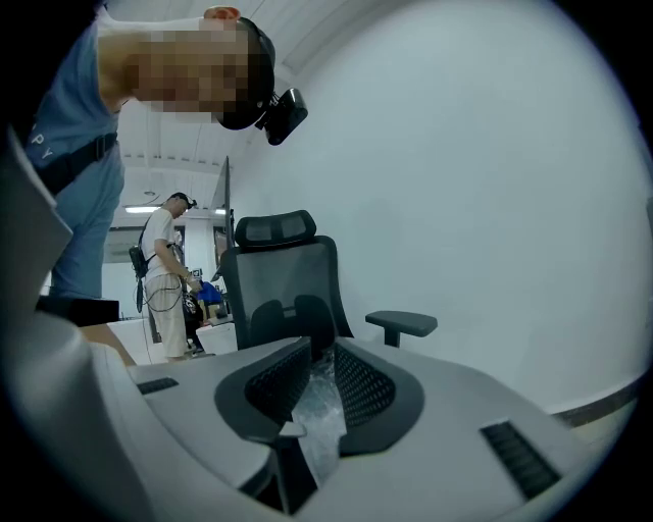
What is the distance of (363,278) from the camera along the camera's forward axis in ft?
2.054

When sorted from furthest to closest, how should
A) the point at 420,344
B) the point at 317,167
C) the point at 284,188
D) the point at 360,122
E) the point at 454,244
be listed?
the point at 284,188 → the point at 317,167 → the point at 360,122 → the point at 420,344 → the point at 454,244

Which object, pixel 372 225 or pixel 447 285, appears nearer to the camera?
pixel 447 285

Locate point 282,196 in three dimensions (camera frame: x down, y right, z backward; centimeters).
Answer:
(-44.7, -31.5, -100.1)

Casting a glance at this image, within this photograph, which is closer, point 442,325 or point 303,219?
point 442,325

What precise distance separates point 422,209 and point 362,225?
240mm

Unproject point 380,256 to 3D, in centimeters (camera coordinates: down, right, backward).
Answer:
(-1.6, 20.1, -57.4)

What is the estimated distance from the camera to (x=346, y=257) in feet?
2.236

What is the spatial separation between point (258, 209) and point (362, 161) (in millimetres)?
1009

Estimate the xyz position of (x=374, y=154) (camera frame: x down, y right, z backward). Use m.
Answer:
(-0.436, 0.194, -0.545)

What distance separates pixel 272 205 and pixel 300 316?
0.858m

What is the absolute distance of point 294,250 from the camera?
0.632 metres

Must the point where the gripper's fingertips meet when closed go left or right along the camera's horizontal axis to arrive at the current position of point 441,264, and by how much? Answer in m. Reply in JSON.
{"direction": "right", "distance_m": 0.367}

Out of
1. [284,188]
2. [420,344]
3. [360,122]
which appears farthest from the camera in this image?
[284,188]

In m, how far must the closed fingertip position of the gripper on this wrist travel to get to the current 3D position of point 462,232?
0.508

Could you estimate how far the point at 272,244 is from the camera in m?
0.614

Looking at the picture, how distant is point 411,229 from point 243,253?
0.626 metres

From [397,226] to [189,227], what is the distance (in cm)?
346.4

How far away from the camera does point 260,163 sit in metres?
1.234

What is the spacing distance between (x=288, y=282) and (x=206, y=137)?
2.156 m

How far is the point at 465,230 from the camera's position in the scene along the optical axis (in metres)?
0.365

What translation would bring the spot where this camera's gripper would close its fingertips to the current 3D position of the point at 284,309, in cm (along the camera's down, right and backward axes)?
(13.9, -16.3, -47.1)

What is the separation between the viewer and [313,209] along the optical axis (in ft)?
2.628

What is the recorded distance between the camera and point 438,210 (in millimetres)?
417

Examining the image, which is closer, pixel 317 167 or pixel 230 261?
pixel 230 261

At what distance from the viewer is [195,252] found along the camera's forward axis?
2.416m

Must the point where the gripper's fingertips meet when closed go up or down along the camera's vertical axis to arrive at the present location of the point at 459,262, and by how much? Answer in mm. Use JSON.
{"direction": "up", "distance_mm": 47}
